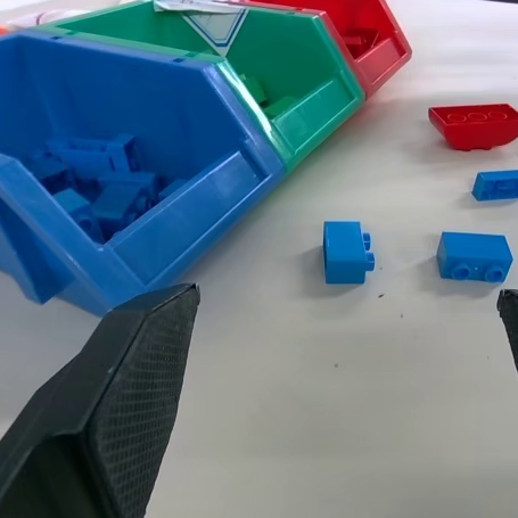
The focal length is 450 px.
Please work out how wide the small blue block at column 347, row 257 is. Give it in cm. The small blue block at column 347, row 257: about 2.1 cm.
